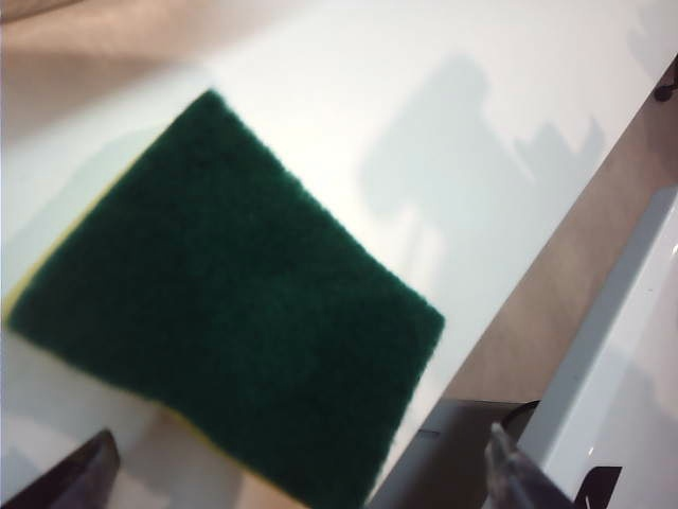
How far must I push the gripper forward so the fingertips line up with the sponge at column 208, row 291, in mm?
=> 31 mm
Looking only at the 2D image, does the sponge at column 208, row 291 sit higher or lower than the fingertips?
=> higher
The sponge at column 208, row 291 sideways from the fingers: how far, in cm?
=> 2.4 cm to the left
